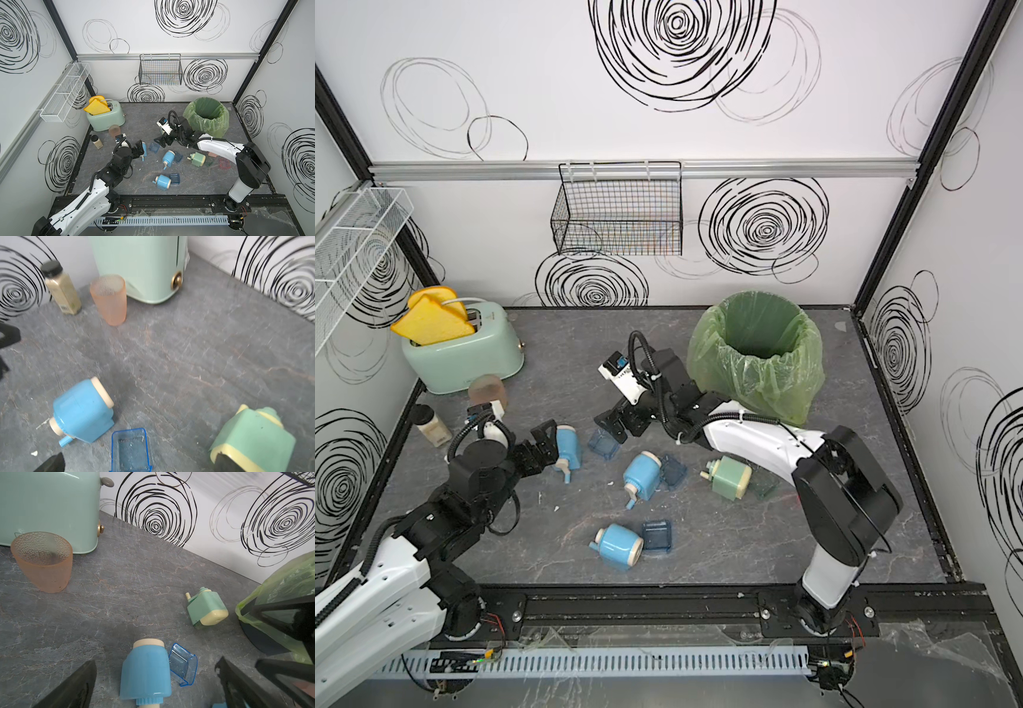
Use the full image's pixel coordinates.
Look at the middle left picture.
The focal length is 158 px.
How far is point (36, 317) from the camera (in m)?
0.427
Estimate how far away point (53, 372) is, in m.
0.330
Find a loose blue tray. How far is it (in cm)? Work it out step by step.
Location: (130, 453)
Edge pixels: (111, 456), (148, 452)
Span in the image = sqrt((148 - 111)^2 + (456 - 452)^2) = 37 px
True span: about 5.6 cm
Distance from the camera = focal length * true span / span in the image = 158 * 5.6 / 37 = 23.9 cm
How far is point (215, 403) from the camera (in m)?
0.263
